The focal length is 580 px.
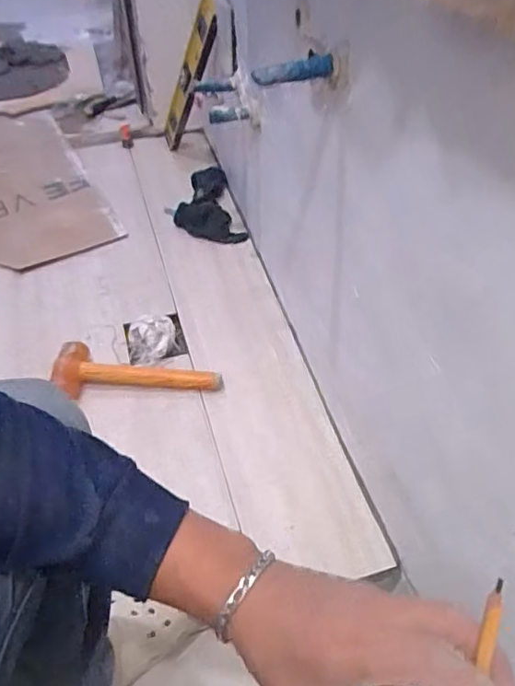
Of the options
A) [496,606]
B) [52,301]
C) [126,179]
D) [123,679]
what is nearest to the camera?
[496,606]

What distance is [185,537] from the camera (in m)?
0.333

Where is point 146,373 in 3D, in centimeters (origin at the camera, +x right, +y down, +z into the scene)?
(-19.1, 5.3, 100.1)

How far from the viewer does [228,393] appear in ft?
3.294

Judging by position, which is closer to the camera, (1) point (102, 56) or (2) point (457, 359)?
(2) point (457, 359)

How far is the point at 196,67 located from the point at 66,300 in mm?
580

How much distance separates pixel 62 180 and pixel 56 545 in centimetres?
124.1

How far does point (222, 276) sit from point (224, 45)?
44.9 cm

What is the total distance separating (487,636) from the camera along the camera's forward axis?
0.278 metres

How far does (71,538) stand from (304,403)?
2.252ft

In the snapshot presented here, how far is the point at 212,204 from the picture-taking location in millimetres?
1316

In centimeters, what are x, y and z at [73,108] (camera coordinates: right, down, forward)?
(-50.9, -64.9, 160.6)

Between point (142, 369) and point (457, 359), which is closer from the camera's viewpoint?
point (457, 359)

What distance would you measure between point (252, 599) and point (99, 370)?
29.22 inches

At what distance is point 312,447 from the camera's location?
36.71 inches

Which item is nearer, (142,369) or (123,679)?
(123,679)

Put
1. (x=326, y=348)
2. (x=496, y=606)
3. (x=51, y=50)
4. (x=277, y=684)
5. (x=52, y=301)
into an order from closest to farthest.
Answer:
(x=496, y=606)
(x=277, y=684)
(x=326, y=348)
(x=52, y=301)
(x=51, y=50)

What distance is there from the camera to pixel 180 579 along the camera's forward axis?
1.046ft

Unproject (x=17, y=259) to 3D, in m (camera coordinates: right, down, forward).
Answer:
(-0.507, -0.177, 1.227)

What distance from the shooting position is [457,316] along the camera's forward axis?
21.09 inches

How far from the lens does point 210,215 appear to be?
130.0 centimetres

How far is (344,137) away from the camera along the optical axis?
0.676m

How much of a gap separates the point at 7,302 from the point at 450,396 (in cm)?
90.9
